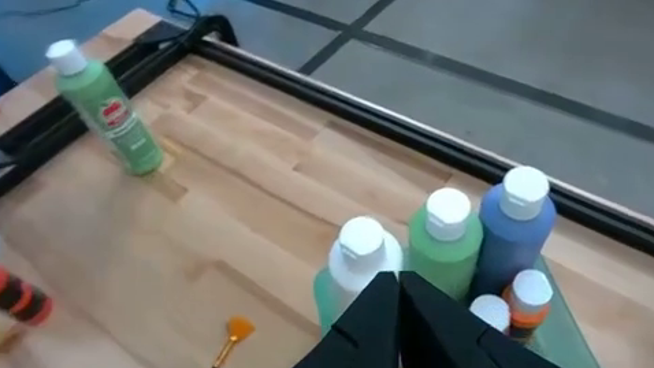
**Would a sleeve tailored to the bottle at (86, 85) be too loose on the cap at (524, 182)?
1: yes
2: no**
1

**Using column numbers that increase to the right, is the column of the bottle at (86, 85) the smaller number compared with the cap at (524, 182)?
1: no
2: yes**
2

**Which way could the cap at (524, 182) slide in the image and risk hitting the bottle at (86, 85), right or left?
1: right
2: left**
2

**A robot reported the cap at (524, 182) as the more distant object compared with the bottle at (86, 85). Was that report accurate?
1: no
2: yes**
1

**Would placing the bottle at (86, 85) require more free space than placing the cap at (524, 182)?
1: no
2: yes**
2

